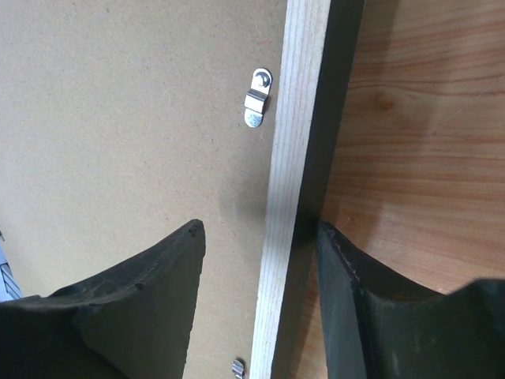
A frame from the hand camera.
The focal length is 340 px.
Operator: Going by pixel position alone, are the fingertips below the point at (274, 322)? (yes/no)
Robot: No
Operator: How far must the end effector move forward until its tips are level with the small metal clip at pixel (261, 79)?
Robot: 4.7 centimeters
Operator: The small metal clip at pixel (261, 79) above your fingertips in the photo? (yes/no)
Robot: Yes
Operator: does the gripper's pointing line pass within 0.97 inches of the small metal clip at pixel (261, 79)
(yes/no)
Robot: No
